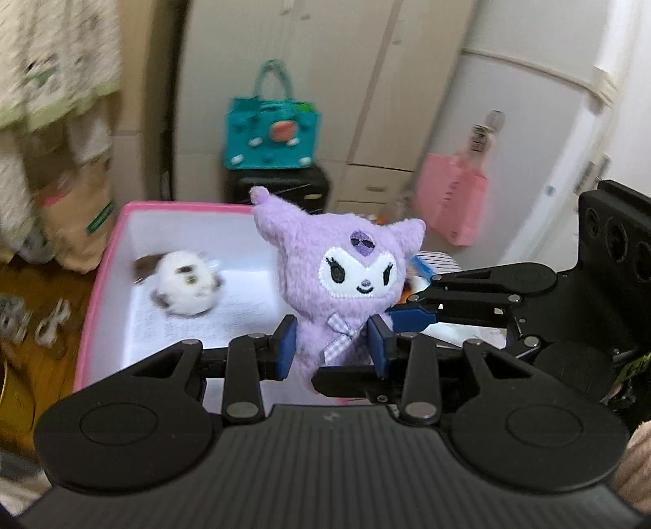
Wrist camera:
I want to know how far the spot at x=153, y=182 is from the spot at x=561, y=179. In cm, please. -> 159.5
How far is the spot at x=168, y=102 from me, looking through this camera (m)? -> 1.085
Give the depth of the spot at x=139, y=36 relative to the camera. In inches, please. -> 28.3
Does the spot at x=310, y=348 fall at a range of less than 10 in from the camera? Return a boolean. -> True
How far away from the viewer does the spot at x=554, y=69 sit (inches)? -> 24.3
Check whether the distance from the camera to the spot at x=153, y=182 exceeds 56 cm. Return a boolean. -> True
